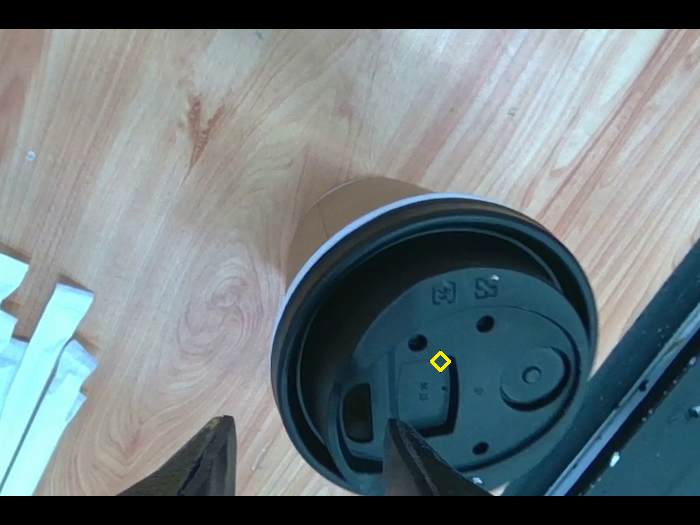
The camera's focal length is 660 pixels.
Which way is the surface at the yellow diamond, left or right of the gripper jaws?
Right
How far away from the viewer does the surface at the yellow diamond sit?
Around 16.1 cm
